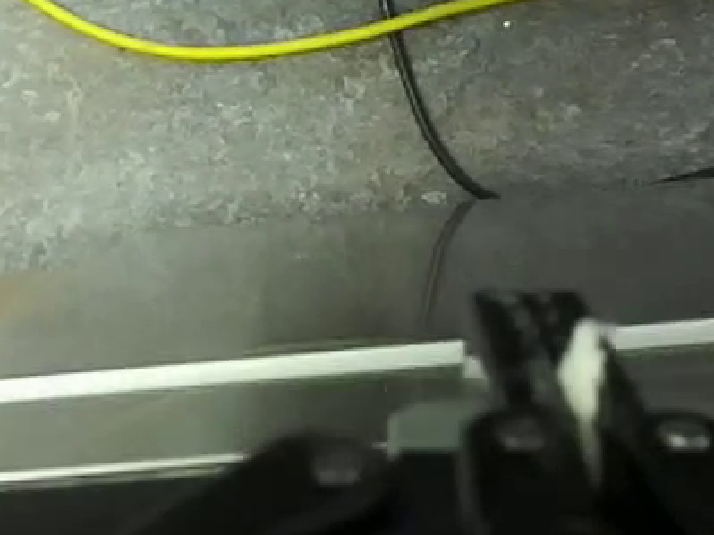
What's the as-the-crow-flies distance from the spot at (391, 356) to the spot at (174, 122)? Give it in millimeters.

The spot at (174, 122) lies at a distance from the spot at (391, 356) of about 781 mm.

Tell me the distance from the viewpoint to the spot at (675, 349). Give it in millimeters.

The spot at (675, 349) is at a depth of 347 mm.

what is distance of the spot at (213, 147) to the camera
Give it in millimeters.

The estimated depth of the spot at (213, 147) from the camera is 1121 mm.

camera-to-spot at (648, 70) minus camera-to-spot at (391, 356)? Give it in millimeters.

Relative to the camera, the spot at (648, 70) is deeper than the spot at (391, 356) by 754 mm.

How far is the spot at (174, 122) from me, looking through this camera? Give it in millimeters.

The distance from the camera to the spot at (174, 122) is 1117 mm.

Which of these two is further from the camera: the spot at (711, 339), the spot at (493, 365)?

Of the spot at (711, 339) and the spot at (493, 365), the one sitting further away is the spot at (711, 339).

